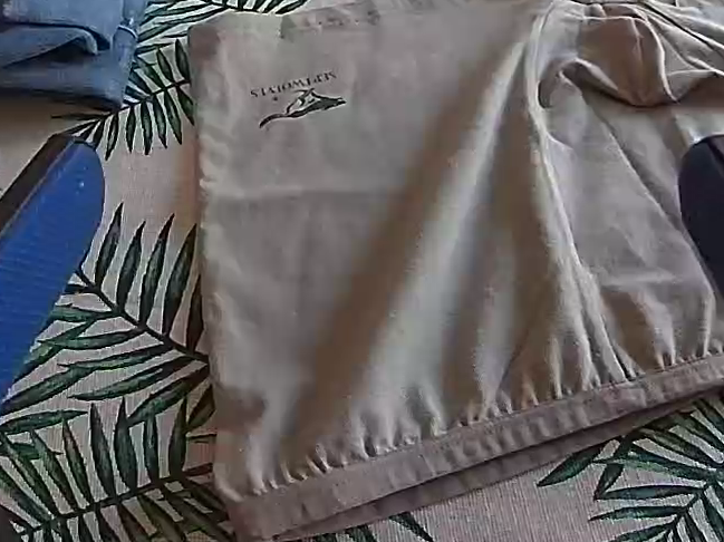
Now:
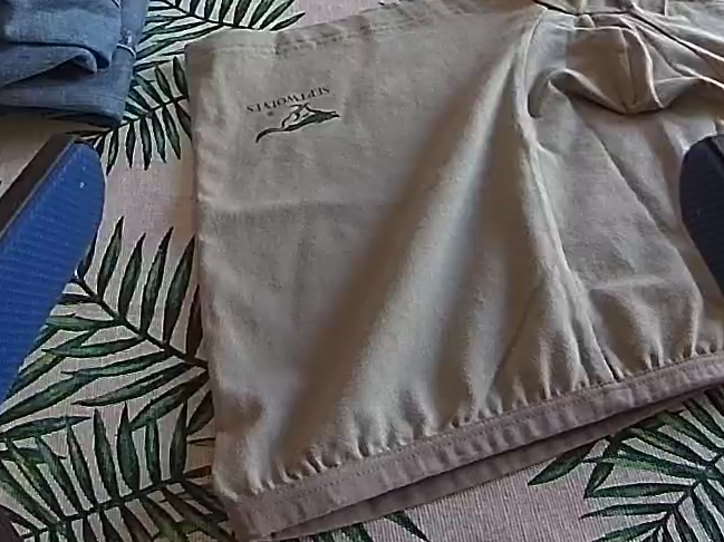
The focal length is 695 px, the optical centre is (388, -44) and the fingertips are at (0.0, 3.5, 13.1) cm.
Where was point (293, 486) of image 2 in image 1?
[297, 487]
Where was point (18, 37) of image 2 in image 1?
[17, 17]
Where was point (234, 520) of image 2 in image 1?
[236, 520]
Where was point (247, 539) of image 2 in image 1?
[248, 540]
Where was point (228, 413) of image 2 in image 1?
[229, 409]
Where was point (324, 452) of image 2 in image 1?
[329, 451]
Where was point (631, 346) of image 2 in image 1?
[643, 344]
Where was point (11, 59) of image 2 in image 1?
[9, 40]
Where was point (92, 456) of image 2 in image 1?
[88, 452]
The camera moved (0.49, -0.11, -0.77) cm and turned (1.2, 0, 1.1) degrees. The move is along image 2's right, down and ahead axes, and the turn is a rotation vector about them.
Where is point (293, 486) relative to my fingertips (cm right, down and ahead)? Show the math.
Match in image 1: (297, 487)
Lens distortion: too large to triangulate
Depth by eye: about 15.2 cm
Right of the camera: about -2.7 cm
Down from the camera: about 14.9 cm
From the fingertips = (right, down, depth) - fingertips = (-2.7, 14.9, 15.2) - (0.0, 3.5, 13.1) = (-2.7, 11.4, 2.1) cm
Between the fingers? no
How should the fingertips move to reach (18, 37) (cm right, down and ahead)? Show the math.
Match in image 1: (17, 17)
Lens distortion: too large to triangulate
Depth by eye: about 26.8 cm
Right of the camera: about -16.0 cm
Down from the camera: about 3.5 cm
From the fingertips = (right, down, depth) - fingertips = (-16.0, 3.5, 26.8) - (0.0, 3.5, 13.1) = (-16.0, 0.0, 13.7) cm
Between the fingers? no
